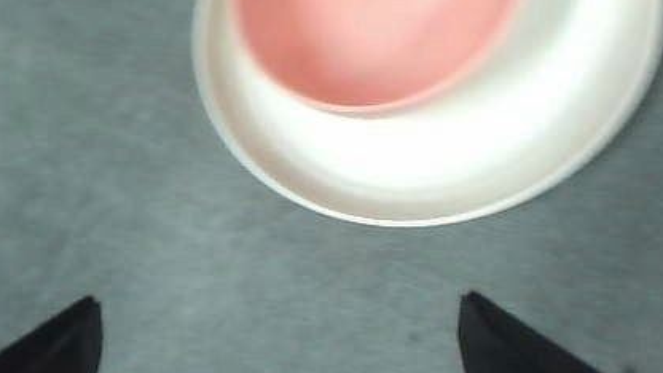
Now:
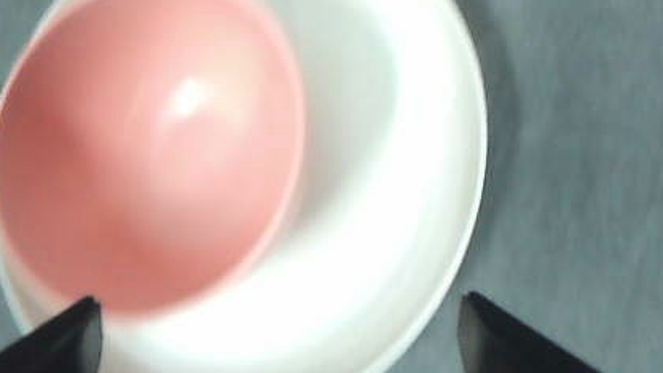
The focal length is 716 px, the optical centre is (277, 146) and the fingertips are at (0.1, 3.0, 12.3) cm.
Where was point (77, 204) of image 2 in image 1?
[284, 22]
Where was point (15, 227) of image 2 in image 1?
[245, 17]
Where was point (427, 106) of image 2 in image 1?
[602, 20]
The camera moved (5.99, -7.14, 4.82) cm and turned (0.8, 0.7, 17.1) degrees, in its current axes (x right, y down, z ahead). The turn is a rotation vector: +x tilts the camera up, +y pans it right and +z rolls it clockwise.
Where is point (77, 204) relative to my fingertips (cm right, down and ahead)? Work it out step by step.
Match in image 1: (284, 22)
Lens distortion: small
Corrected for the turn = (284, 22) rotated by (-0.8, -0.7, -17.1) degrees = (240, 37)
Parallax in y = 37 - 204 = -167 px
Pixels from centre = 37 - 146 = -109 px
Depth = (focal length * move down - pixels from centre * move ahead) / parallax = (716 * (-7.14) - (-109) * 4.82) / (-167) = (-5112.24 - (-525.38)) / (-167) = -4586.86 / (-167) = 27.5 cm
Right of the camera = (x - centre x) * depth / focal length = (77 - 277) * 27.5 / 716 = -7.7 cm
Down from the camera = (y - centre y) * depth / focal length = (204 - 146) * 27.5 / 716 = 2.2 cm
From the fingertips = (right, down, depth) - fingertips = (-7.7, 2.2, 27.5) - (0.1, 3.0, 12.3) = (-7.8, -0.8, 15.2) cm
Is that point where the fingertips would close? no
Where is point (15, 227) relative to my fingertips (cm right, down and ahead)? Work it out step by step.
Match in image 1: (245, 17)
Lens distortion: small
Corrected for the turn = (245, 17) rotated by (-0.8, -0.7, -17.1) degrees = (201, 43)
Parallax in x = 201 - 15 = 186 px
Pixels from centre = 201 - 277 = -76 px
Depth = (focal length * move right - pixels from centre * move ahead) / parallax = (716 * 5.99 - (-76) * 4.82) / 186 = (4288.84 - (-366.32)) / 186 = 4655.16 / 186 = 25.0 cm
Right of the camera = (x - centre x) * depth / focal length = (15 - 277) * 25.0 / 716 = -9.1 cm
Down from the camera = (y - centre y) * depth / focal length = (227 - 146) * 25.0 / 716 = 2.8 cm
From the fingertips = (right, down, depth) - fingertips = (-9.1, 2.8, 25.0) - (0.1, 3.0, 12.3) = (-9.2, -0.2, 12.7) cm
Is that point where the fingertips would close? no
